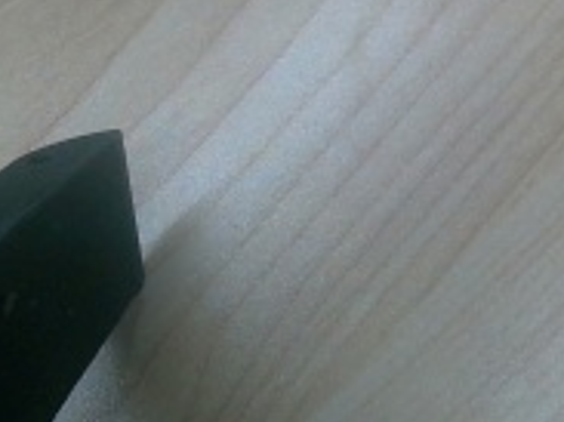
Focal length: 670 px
Need the closer of the spot at pixel <411, 232> and the spot at pixel <26, 331> to the camera. Answer: spot at pixel <26, 331>
Distance from the spot at pixel <411, 232> to the spot at pixel <94, 121>, in inches? Roughly is fine. Answer: 2
From this vantage point, how far off is the spot at pixel <186, 340>, in inches? Roughly is fine. Answer: 4
Say the depth of the spot at pixel <488, 183>. Measure in inches. Roughly is fine. Answer: 4
Give me the direct distance from the spot at pixel <488, 183> to the spot at pixel <211, 324>. Measure in inches. Roughly is fine. Answer: 2
I want to know how far the spot at pixel <94, 121> is from the camera. Measure in inches. Roughly is fine. Answer: 5
